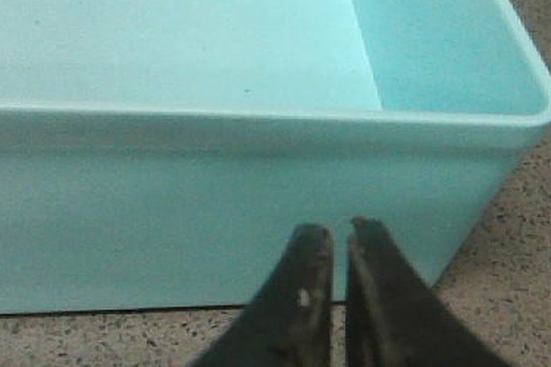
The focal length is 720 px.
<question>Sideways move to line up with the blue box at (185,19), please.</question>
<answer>Left 0.071 m</answer>
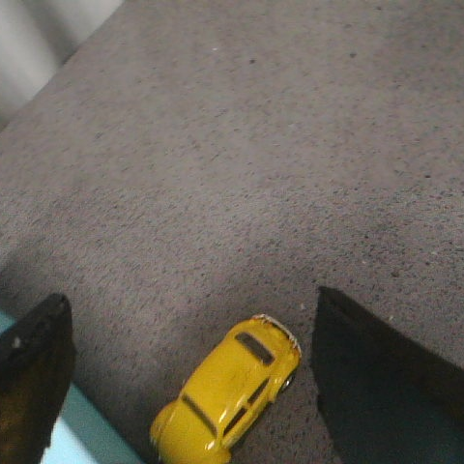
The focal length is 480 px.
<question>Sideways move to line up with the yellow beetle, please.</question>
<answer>Right 0.040 m</answer>
